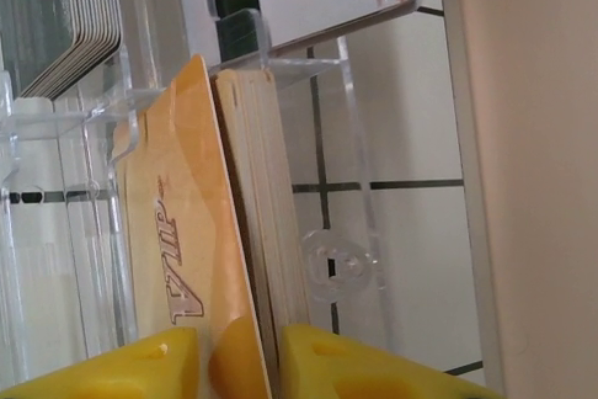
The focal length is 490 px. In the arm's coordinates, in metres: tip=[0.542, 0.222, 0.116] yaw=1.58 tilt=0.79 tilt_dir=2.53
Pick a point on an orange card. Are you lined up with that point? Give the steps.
Orange card: at (187, 232)
Spot straight below the gripper: (240, 353)
Gap right in the picture ~ -0.007 m
Gap up in the picture ~ 0.024 m
Picture right, in the arm's axes = (cos(yaw), sin(yaw)) = (cos(1.58), sin(1.58)) = (-0.009, 1.000)
Picture up, in the arm's axes = (-sin(yaw), cos(yaw)) = (-1.000, -0.009)
Move = gap right * picture right + gap up * picture up = -0.007 * (-0.009, 1.000) + 0.024 * (-1.000, -0.009) = (-0.024, -0.007) m
Goal = tip + move = (0.542, 0.222) + (-0.024, -0.007) = (0.518, 0.215) m
Length of the move = sqrt((-0.024)**2 + (-0.007)**2) = 0.025 m
Lined up (within 0.02 m)? 0.025 >= 0.02, so no
